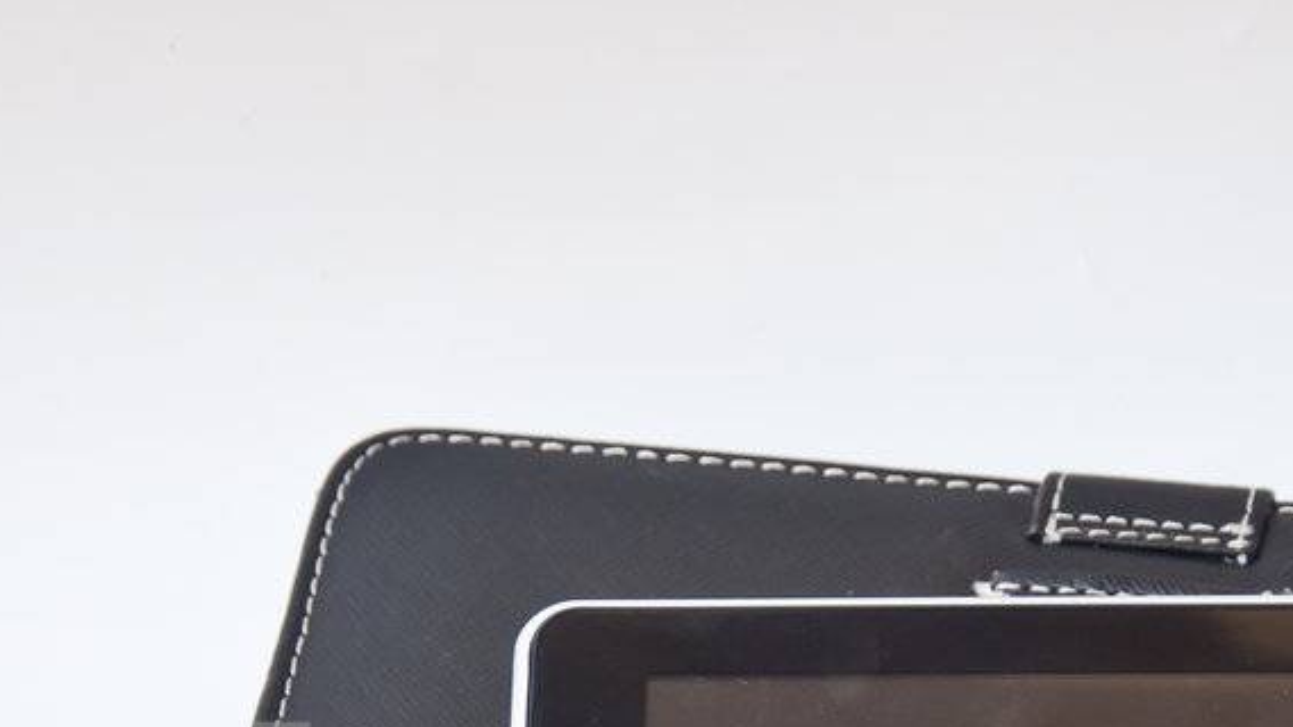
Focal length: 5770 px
[request] Looking at this photo, what's the depth of the leather case clasp strap?
[reply] 878 mm
